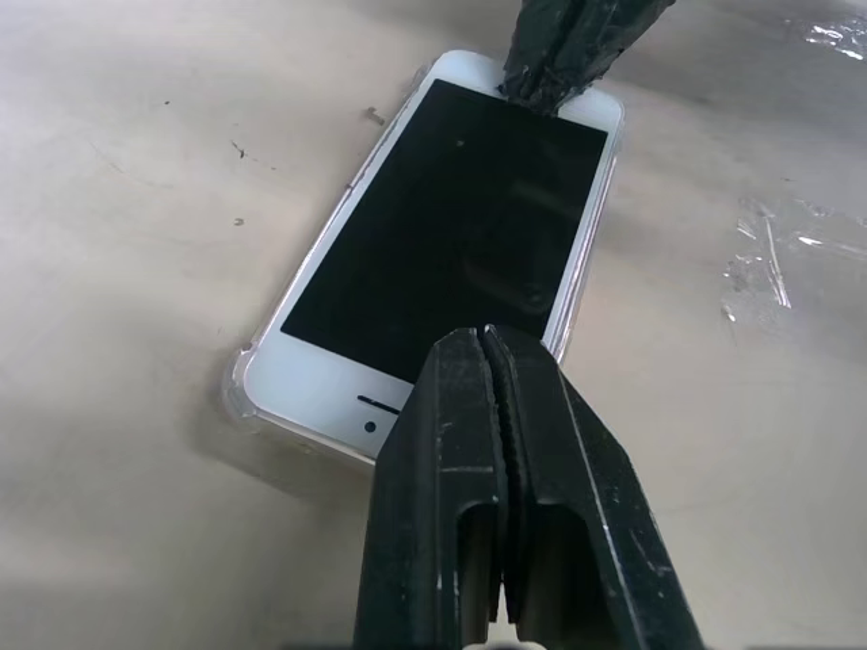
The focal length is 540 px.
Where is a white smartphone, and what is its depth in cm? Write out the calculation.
Pixel: (462, 226)
Edges: (341, 199), (566, 334)
Apparent size = sqrt((566 - 341)^2 + (334 - 199)^2) = 262 px
Physical size ≈ 6.1 cm
Distance = focal length * physical size / apparent size = 540 * 6.1 / 262 = 12.6 cm
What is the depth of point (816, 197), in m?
0.15
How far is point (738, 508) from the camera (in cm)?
10.2
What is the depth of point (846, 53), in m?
0.20
